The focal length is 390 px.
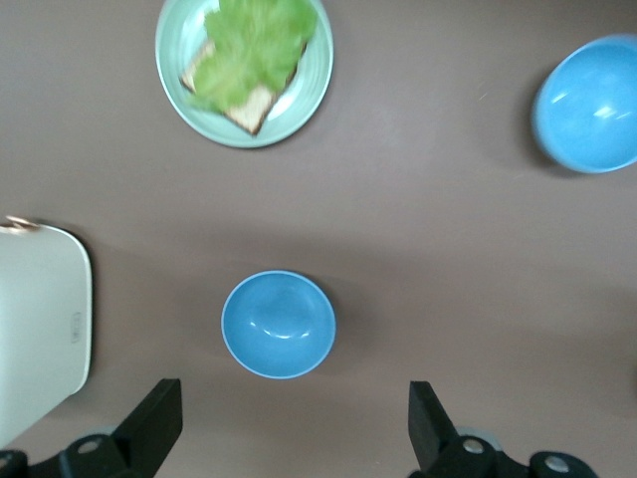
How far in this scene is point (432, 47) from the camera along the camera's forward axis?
43.8 cm

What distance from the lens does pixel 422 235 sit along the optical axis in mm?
479

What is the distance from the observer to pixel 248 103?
1.446ft

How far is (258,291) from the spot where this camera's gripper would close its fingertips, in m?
0.322

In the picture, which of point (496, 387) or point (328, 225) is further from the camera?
point (496, 387)

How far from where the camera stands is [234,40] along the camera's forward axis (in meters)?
0.411

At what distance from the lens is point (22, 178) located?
0.483 meters

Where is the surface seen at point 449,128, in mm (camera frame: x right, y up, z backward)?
(151, 135, -454)

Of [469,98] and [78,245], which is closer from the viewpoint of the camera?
[469,98]

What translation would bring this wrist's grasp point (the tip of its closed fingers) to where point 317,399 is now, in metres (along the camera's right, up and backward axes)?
(0.004, -0.152, -0.362)

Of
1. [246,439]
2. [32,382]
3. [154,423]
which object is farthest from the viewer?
[246,439]

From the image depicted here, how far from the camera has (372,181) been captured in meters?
0.469

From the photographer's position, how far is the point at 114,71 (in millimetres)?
455

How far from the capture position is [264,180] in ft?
1.553

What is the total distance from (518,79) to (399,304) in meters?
0.301

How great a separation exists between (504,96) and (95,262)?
54.8 cm

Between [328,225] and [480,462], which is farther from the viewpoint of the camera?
[328,225]

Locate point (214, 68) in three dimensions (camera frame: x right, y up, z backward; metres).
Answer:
(-0.117, 0.190, -0.417)

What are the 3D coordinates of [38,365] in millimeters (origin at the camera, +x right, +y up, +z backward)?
(-311, -135, -420)

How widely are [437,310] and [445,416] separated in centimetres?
39.2

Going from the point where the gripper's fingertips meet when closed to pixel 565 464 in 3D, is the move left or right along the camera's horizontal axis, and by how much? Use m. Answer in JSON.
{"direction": "right", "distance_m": 0.070}

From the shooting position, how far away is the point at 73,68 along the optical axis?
456 mm

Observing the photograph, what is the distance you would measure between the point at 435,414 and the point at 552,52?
47.3 cm

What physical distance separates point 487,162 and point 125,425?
0.456m

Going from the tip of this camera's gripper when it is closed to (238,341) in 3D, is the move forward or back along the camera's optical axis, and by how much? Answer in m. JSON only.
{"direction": "forward", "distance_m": 0.308}

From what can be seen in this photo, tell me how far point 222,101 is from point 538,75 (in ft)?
1.190

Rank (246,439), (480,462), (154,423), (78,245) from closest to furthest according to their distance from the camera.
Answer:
(480,462)
(154,423)
(78,245)
(246,439)
